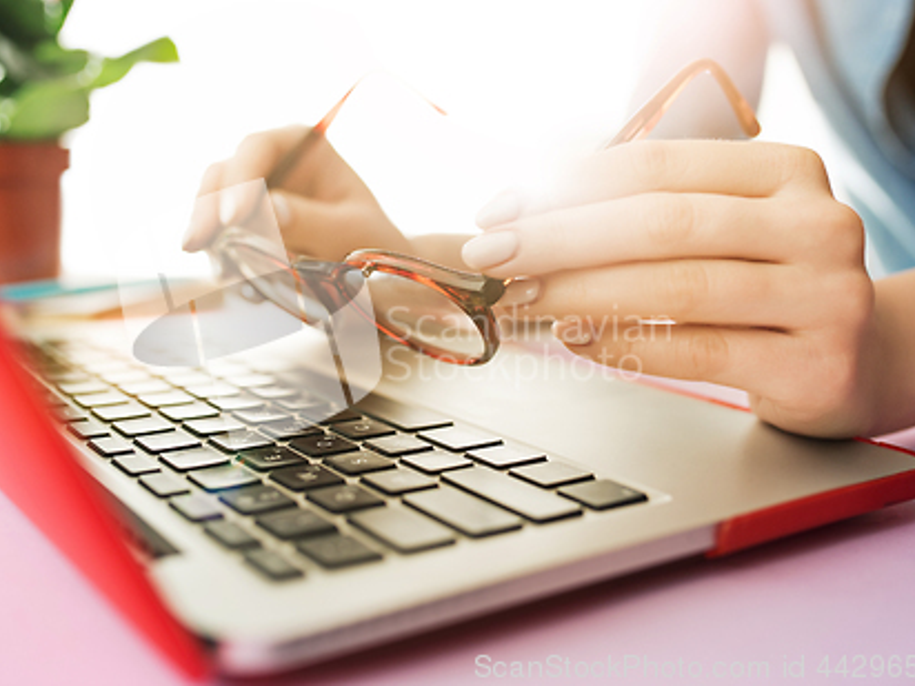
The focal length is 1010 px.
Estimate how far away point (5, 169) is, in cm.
76.2
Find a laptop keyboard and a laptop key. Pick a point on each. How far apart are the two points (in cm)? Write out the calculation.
Laptop keyboard: at (307, 465), depth ≈ 30.5 cm
Laptop key: at (514, 493), depth ≈ 28.5 cm
Difference in the image plane ≈ 6.0 cm
Depth difference = 30.5 − 28.5 = 2.0 cm
Total distance = √(difference in the image plane² + depth difference²) = √(6.0² + 2.0²) = 6.3 cm
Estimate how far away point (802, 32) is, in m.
0.67
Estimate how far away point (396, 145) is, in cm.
51.9
